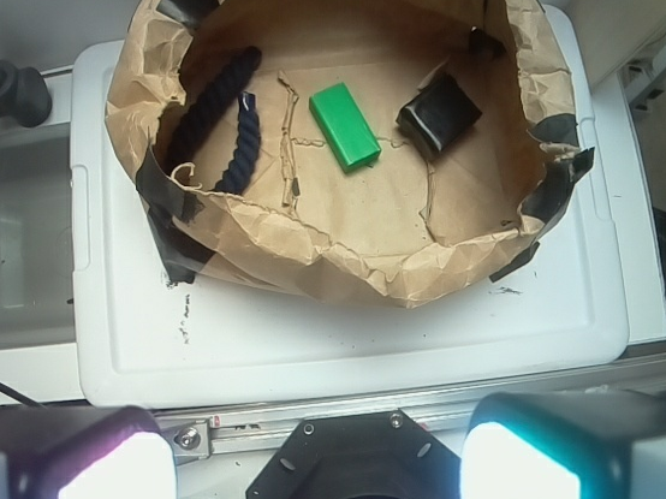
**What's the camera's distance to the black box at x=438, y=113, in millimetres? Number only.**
276

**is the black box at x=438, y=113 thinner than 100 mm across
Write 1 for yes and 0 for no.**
1

